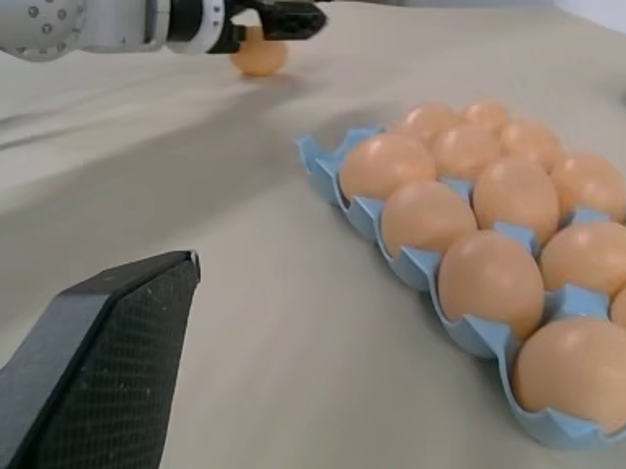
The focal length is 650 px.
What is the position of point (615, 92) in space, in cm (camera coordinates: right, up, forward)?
(30.4, 14.4, 61.5)

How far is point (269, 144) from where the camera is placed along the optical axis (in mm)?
443

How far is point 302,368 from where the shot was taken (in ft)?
0.836

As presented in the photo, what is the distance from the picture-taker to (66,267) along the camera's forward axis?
30.8 centimetres

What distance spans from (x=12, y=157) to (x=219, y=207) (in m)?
0.136

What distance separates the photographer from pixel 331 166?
1.135 ft

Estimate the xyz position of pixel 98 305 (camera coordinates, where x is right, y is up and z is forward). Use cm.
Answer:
(-2.4, -0.8, 7.7)

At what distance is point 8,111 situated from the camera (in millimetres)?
463

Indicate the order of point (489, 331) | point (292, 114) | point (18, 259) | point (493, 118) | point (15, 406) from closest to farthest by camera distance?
point (15, 406)
point (489, 331)
point (18, 259)
point (493, 118)
point (292, 114)

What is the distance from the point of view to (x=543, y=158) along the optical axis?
1.137 feet

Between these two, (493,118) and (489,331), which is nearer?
(489,331)

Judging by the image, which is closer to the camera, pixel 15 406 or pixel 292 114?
pixel 15 406

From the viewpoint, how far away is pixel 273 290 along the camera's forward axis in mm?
300

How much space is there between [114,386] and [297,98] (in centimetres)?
46.9

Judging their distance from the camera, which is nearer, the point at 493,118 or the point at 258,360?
the point at 258,360

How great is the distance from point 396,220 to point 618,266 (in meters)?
0.096

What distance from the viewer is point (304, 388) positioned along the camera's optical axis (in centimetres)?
24.5

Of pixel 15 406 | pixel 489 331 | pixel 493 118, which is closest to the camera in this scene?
pixel 15 406

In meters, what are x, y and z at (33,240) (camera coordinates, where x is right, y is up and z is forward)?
(-0.134, -0.003, 0.327)

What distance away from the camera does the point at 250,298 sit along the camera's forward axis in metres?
0.293

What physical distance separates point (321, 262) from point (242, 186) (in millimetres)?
90

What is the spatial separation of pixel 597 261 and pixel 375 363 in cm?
10.1

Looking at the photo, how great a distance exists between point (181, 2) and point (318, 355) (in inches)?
10.92
